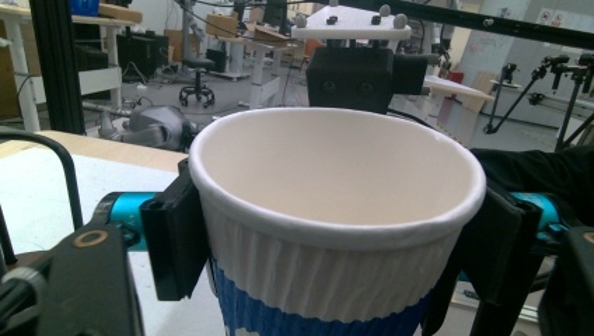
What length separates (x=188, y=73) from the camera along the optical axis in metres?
3.67

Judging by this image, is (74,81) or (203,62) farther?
(203,62)

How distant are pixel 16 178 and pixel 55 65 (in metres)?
0.90

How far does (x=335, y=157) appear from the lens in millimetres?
118

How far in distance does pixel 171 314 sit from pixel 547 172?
0.40 meters

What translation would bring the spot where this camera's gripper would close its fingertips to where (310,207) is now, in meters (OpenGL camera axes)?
(-0.005, -0.008, -0.005)

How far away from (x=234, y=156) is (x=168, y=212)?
33 millimetres

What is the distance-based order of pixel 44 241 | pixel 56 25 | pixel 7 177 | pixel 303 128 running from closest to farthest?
pixel 303 128 < pixel 44 241 < pixel 7 177 < pixel 56 25

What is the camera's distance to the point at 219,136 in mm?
92

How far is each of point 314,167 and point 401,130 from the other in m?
0.04

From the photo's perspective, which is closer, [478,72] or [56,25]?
[56,25]

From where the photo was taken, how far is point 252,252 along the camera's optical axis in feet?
0.20

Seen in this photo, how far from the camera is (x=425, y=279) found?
0.07 metres

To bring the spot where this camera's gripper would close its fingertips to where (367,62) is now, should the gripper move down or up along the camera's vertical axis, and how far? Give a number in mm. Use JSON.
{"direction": "up", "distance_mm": 58}

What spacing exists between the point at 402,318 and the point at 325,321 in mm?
18

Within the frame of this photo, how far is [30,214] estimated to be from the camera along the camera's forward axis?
0.33 m

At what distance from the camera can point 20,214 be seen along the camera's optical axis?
1.075ft

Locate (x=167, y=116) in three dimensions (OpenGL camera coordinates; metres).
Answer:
(-0.801, 0.316, -1.871)

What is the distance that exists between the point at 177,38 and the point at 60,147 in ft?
13.36

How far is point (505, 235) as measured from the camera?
0.07 metres

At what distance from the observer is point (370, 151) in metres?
0.11

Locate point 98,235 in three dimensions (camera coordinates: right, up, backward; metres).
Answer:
(-0.042, -0.014, -0.064)

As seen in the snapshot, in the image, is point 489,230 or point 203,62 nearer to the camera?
point 489,230

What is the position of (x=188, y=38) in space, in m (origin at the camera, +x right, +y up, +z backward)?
(-1.306, 1.558, -3.634)

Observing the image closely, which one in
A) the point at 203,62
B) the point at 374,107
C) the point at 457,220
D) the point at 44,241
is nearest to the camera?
the point at 457,220

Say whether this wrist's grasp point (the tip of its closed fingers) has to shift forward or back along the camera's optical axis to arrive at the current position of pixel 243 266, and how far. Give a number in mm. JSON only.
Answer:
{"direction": "back", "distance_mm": 48}

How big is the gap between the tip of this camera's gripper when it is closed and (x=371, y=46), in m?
0.08
